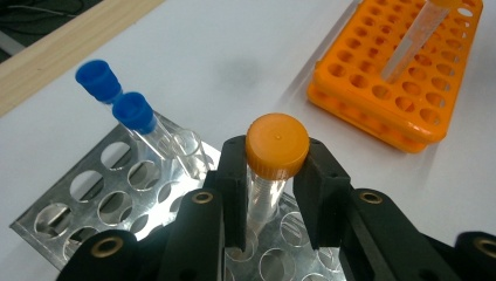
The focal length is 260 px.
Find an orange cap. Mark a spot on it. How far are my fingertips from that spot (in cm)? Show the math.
Where the fingertips would meet: at (269, 157), depth ≈ 11.4 cm
Orange cap: at (277, 139), depth ≈ 8.6 cm
Forward = object depth − fingertip depth = 8.6 − 11.4 = -2.8 cm
Right of the fingertips ≈ 0.0 cm
Down from the fingertips ≈ -0.8 cm
Straight-line distance = √(forward² + right² + down²) = √((-2.8)² + 0.0² + (-0.8)²) = 2.9 cm
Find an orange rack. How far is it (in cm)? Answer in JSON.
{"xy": [400, 110], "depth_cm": 22.0}
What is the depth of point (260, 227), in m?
0.14
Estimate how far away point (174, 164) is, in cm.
15.7
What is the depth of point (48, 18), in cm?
128.1
